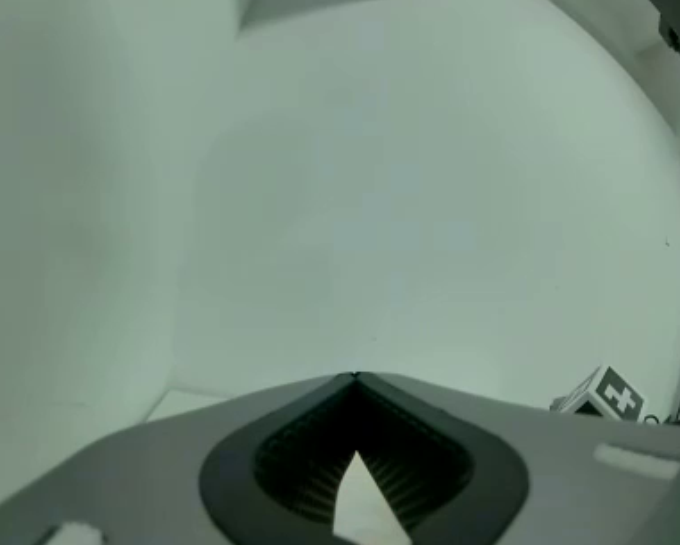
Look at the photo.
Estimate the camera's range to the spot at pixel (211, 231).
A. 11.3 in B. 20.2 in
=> B. 20.2 in
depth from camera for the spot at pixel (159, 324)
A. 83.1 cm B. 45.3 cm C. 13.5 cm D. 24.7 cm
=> B. 45.3 cm
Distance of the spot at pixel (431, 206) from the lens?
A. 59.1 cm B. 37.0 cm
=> A. 59.1 cm
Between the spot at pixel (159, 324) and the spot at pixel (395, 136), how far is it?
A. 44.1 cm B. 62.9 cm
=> B. 62.9 cm
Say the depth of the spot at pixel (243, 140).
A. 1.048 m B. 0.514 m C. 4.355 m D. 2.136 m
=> B. 0.514 m
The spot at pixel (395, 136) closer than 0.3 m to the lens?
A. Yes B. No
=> B. No
